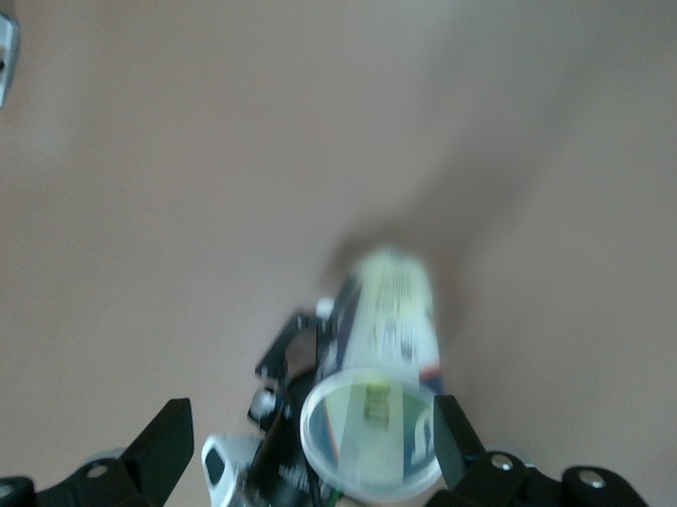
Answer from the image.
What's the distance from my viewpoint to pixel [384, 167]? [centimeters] approximately 37.3 cm
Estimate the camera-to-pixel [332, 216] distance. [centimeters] approximately 39.2 cm
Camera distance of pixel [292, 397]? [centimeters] approximately 31.4 cm
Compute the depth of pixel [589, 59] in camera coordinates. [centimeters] approximately 32.1 cm
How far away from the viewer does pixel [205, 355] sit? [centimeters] approximately 46.5 cm
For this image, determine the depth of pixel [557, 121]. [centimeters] approximately 33.8 cm
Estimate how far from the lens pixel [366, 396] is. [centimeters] approximately 21.5 cm
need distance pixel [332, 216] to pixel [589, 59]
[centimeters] approximately 24.7 cm
